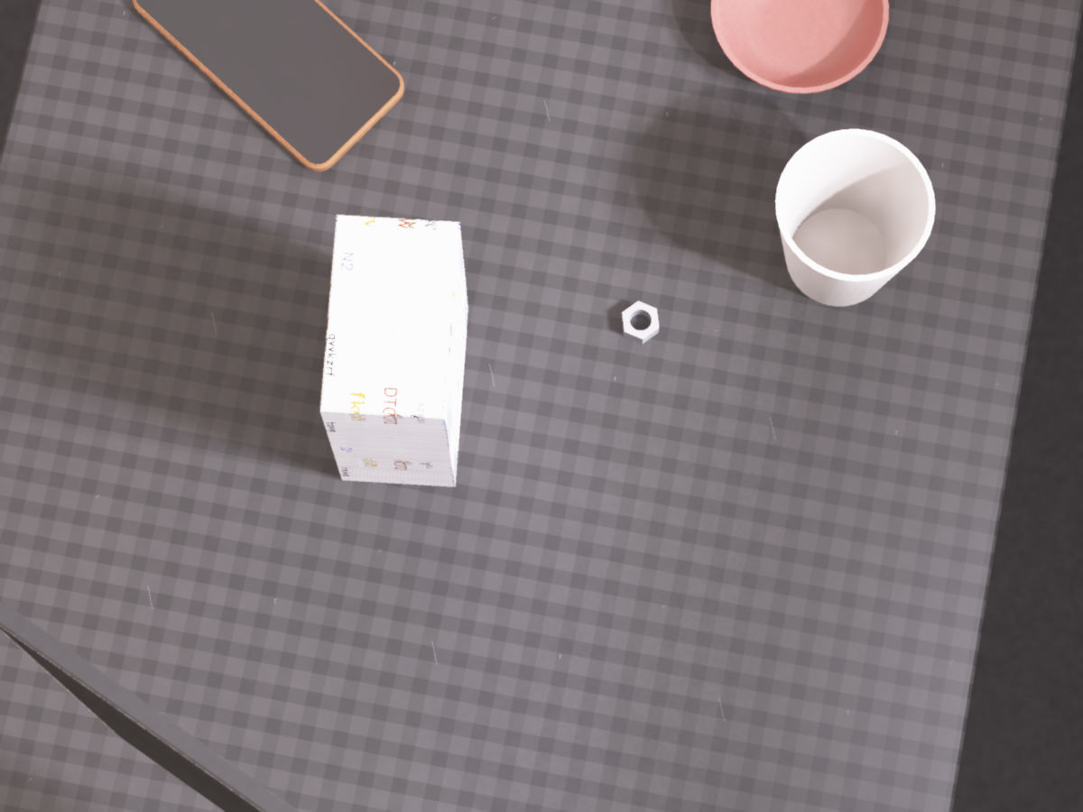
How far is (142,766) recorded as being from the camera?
1.57m

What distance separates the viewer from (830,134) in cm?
155.2

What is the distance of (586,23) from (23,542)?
1.425 feet

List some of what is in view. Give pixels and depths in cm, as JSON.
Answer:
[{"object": "box", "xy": [395, 350], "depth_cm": 145.3}]

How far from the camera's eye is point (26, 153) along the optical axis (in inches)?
64.93

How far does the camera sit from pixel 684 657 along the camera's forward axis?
157.9cm

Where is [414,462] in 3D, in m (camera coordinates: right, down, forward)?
(-0.068, 0.030, 1.547)

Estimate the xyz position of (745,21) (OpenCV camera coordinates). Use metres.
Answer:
(0.117, -0.220, 1.662)

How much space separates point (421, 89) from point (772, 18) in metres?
0.20

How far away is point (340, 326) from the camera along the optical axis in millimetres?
1456

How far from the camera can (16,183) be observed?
1.65 metres

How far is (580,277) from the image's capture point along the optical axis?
163.1cm

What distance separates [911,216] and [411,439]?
30.5 centimetres

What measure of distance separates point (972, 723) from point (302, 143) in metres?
0.81

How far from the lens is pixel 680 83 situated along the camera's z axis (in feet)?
5.44
